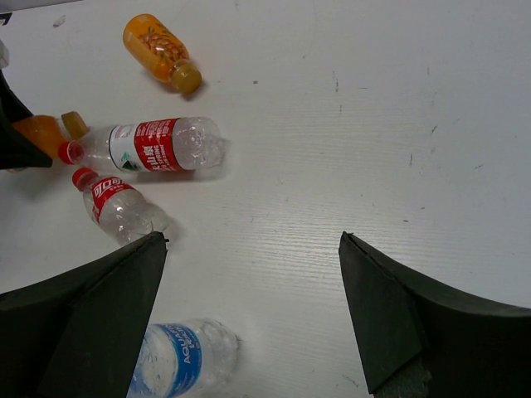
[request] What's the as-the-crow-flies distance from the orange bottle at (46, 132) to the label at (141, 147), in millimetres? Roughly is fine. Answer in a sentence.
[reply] The vector from the orange bottle at (46, 132) to the label at (141, 147) has a length of 169 mm.
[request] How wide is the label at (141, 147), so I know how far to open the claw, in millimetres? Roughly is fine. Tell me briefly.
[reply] Edge to edge, the label at (141, 147) spans 57 mm.
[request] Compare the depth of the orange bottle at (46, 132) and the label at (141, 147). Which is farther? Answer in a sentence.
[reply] Checking the orange bottle at (46, 132) against the label at (141, 147), the farther from the camera turns out to be the orange bottle.
